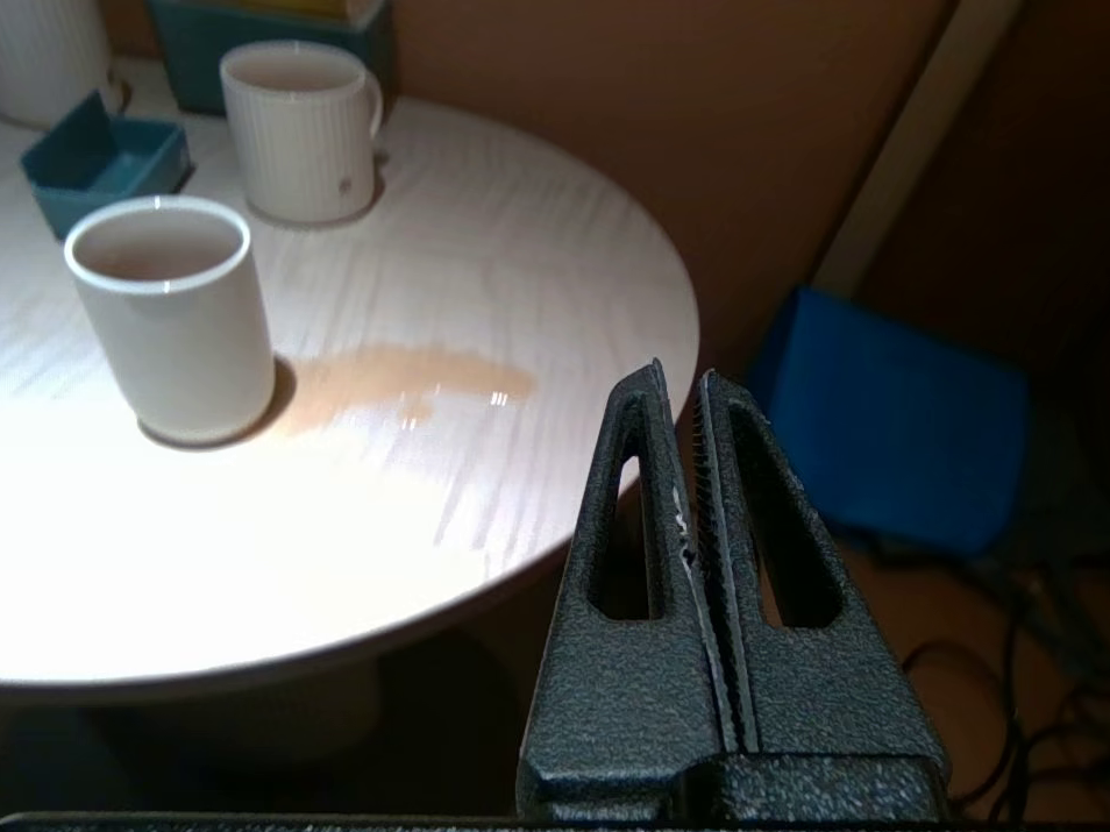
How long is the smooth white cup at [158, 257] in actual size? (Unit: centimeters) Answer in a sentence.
I'd guess 11.9 centimeters.
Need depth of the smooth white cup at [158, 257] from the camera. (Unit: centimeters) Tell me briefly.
36.8 centimeters.
